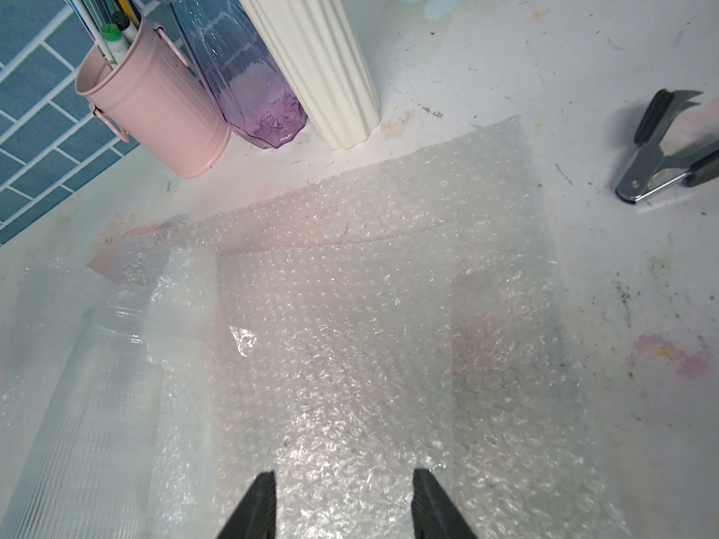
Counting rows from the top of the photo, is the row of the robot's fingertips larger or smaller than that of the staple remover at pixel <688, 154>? larger
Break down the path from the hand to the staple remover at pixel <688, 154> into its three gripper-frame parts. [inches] 7.9 right, 2.9 up, 5.4 forward
